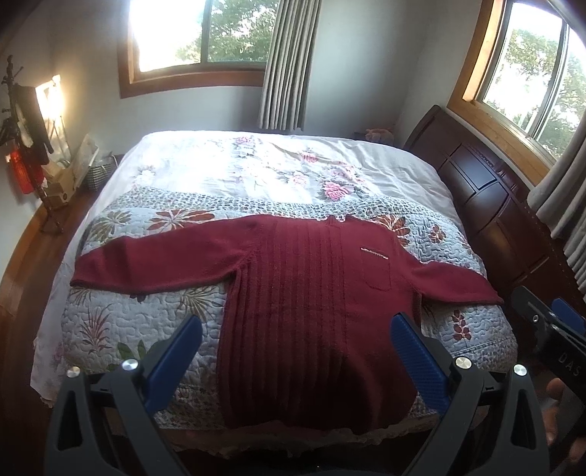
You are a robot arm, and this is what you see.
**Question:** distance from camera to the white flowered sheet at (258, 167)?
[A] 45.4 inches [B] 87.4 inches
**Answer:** A

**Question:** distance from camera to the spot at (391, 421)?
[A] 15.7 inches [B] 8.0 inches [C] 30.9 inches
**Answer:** A

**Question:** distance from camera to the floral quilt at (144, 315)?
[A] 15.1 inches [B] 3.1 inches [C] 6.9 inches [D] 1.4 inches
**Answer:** A

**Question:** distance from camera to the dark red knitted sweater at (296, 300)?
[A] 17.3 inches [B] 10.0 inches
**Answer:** A

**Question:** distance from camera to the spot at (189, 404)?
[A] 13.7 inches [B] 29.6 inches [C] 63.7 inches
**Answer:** A

